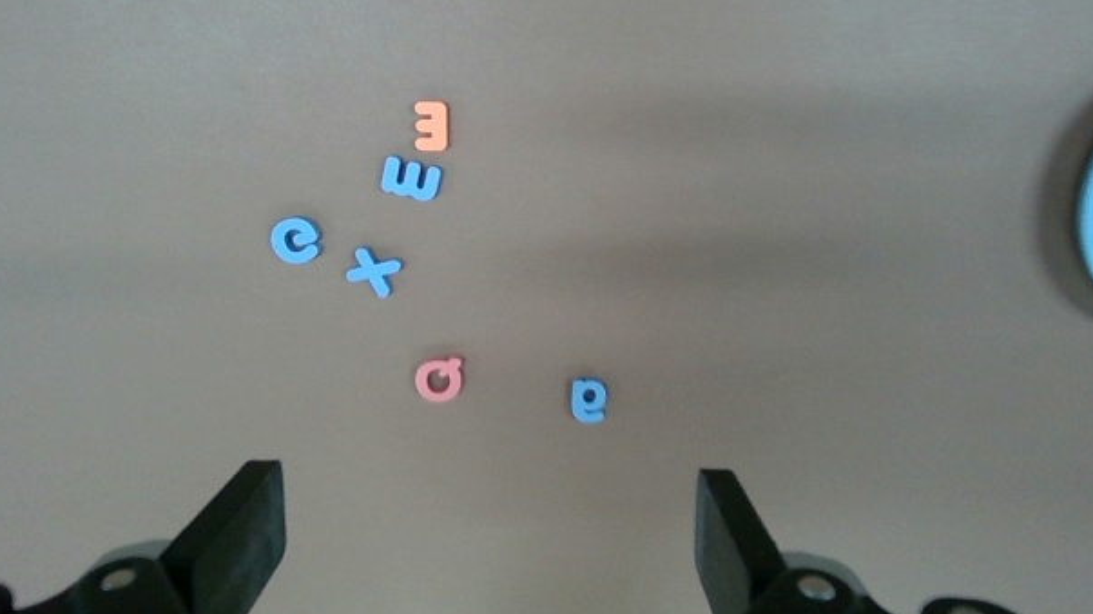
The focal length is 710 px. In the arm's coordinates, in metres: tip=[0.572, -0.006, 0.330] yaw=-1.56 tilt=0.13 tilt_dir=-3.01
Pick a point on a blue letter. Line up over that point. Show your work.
Blue letter: pixel (410, 187)
Where the gripper would land: (512, 225)
Offset right in the picture ≈ -0.067 m
Offset up in the picture ≈ 0.030 m
Picture right, in the arm's axes = (cos(yaw), sin(yaw)) = (cos(-1.56), sin(-1.56)) = (0.011, -1.000)
Picture up, in the arm's axes = (-sin(yaw), cos(yaw)) = (1.000, 0.011)
Move = offset right * picture right + offset up * picture up = -0.067 * (0.011, -1.000) + 0.030 * (1.000, 0.011) = (0.029, 0.067) m
Goal = tip + move = (0.572, -0.006) + (0.029, 0.067) = (0.601, 0.061) m
Length of the move = sqrt(0.029^2 + 0.067^2) = 0.073 m
Lined up before moving (within 0.02 m)? 0.073 >= 0.02, so no
